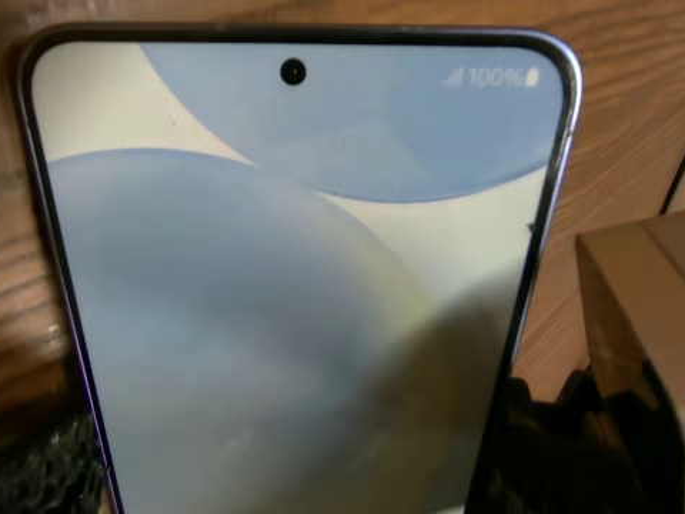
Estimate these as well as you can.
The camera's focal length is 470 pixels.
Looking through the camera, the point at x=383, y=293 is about 7.9 cm away.
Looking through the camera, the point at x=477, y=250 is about 7.7 cm away.
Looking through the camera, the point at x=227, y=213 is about 7.0 cm away.
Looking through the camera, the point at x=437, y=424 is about 9.2 cm away.
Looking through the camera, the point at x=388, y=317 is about 8.1 cm away.
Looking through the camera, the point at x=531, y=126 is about 6.9 cm away.
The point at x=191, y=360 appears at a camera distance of 8.1 cm.
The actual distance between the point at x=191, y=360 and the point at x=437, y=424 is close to 4.8 cm.
